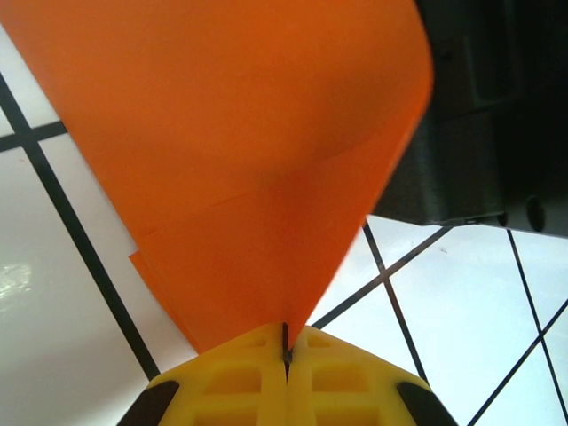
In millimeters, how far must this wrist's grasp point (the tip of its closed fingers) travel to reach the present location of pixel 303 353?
21

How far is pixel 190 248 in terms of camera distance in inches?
4.40

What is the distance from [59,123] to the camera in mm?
101

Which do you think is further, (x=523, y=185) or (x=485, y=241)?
(x=485, y=241)

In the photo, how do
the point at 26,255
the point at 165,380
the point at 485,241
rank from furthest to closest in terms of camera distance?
1. the point at 485,241
2. the point at 26,255
3. the point at 165,380

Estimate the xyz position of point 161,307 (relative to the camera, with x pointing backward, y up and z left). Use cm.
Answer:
(-11.3, -3.0, 3.9)

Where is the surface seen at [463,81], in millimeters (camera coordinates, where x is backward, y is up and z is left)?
(-67, 26, -35)

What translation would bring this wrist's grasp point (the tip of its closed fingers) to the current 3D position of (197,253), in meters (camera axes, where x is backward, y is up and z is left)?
(-0.018, 0.022, 0.029)

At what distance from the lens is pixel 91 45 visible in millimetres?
103

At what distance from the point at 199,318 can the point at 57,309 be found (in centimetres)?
4.1

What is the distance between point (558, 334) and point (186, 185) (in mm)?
261

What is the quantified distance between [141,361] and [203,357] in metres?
0.048

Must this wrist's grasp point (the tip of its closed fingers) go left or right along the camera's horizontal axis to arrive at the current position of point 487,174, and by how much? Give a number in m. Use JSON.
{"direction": "right", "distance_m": 0.038}

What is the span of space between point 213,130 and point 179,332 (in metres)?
0.066

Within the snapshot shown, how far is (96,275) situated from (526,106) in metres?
0.114

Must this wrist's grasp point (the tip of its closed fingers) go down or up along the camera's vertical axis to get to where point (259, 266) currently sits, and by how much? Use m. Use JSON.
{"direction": "up", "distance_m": 0.018}

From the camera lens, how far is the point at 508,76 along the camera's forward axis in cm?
6.5

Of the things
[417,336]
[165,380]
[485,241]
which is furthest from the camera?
[485,241]

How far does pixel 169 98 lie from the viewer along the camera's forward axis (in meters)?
0.107

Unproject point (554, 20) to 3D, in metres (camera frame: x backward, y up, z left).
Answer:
(-0.055, 0.031, -0.043)

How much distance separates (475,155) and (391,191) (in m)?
0.017

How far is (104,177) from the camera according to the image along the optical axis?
0.346 feet

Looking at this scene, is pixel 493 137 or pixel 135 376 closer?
pixel 493 137

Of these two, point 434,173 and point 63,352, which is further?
point 63,352

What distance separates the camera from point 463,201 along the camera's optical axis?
0.229 ft

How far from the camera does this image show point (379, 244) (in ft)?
0.519

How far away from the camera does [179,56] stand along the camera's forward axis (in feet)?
0.345
